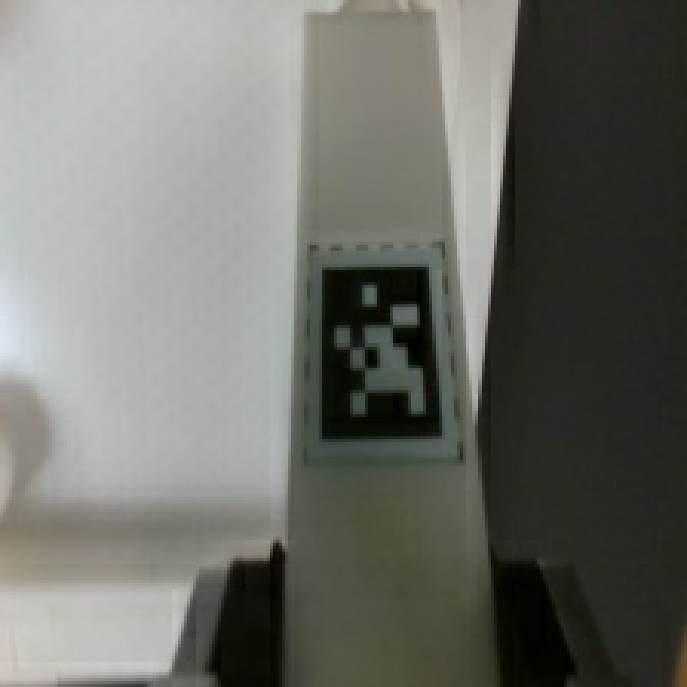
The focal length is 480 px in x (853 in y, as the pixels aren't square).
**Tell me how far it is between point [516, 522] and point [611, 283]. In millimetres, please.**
81 millimetres

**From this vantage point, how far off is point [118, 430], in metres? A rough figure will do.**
0.21 metres

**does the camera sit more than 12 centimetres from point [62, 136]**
Yes

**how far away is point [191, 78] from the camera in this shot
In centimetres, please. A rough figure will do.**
19 centimetres

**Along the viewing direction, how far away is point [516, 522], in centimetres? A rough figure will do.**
25 centimetres

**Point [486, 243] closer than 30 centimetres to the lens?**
Yes

